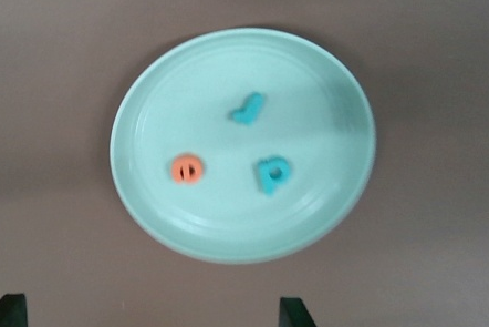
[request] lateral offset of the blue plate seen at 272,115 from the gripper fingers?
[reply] That's 3 inches right.
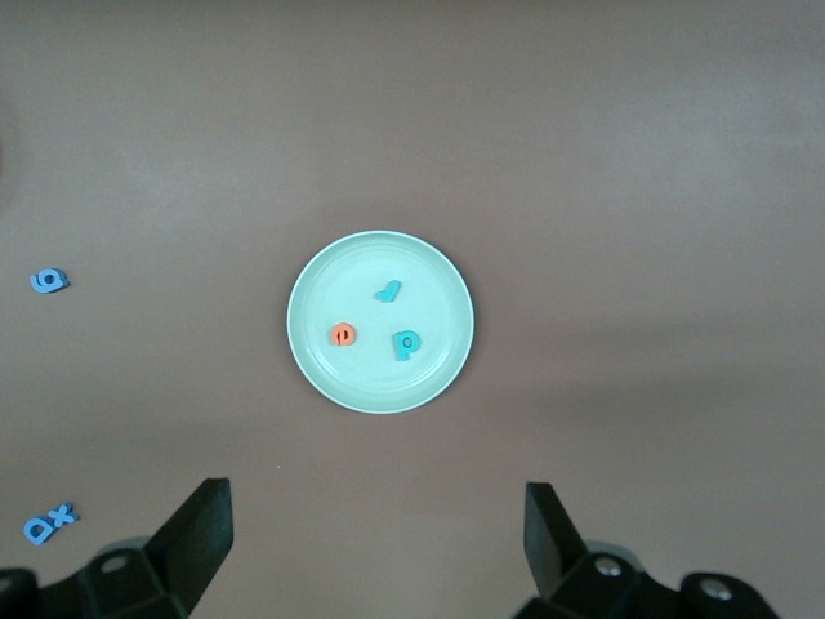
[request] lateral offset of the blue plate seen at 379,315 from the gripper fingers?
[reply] That's 1 inch left.
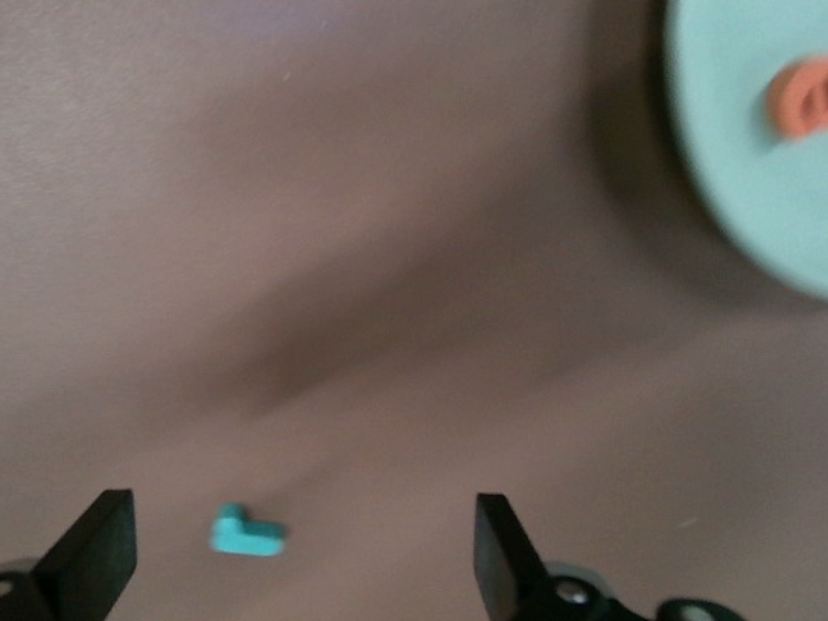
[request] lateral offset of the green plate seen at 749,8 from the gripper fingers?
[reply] That's 5 inches right.
